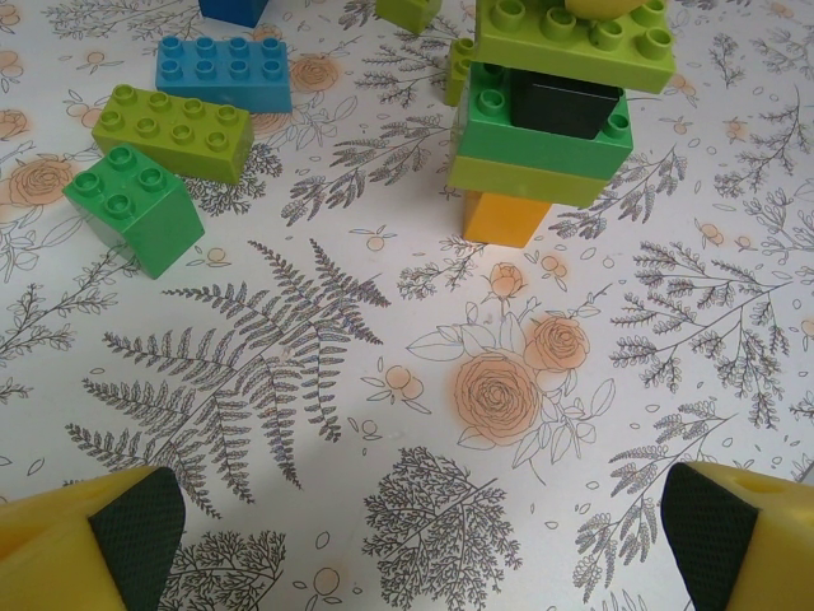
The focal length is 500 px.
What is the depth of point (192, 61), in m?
0.246
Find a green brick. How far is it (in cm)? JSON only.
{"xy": [199, 139], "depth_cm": 22.9}
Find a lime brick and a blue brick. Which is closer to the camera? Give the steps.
Lime brick: at (527, 35), depth ≈ 14.9 cm
Blue brick: at (238, 73), depth ≈ 24.2 cm
Compare the depths: 14.9 < 24.2
Closer to the camera: lime brick
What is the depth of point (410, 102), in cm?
28.0
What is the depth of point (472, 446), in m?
0.207
